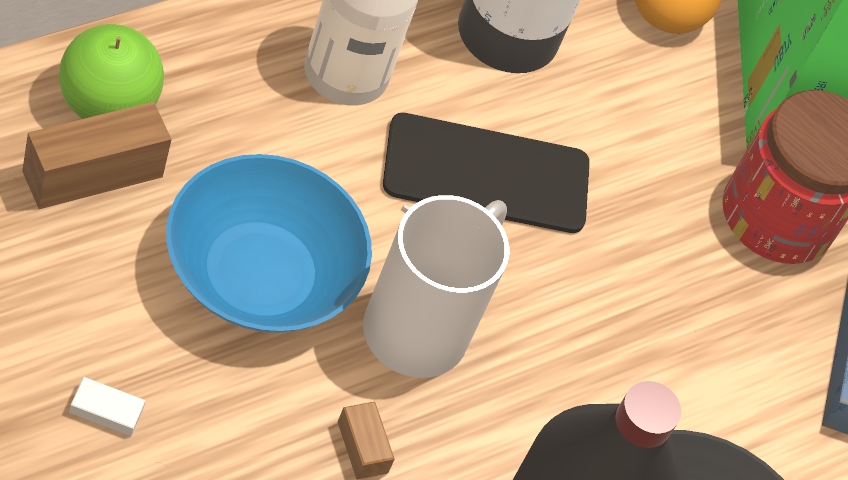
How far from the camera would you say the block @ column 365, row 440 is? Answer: Approx. 1.5 meters.
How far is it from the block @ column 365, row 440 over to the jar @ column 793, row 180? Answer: Approx. 0.3 meters.
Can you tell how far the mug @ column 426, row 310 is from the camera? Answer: Approx. 1.5 meters.
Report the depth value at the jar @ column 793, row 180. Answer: Approx. 1.6 meters.
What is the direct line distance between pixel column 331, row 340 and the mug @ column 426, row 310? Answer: Approx. 0.1 meters.
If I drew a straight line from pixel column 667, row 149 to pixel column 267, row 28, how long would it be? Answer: Approx. 0.3 meters.
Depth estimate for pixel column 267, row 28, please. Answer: Approx. 1.7 meters.
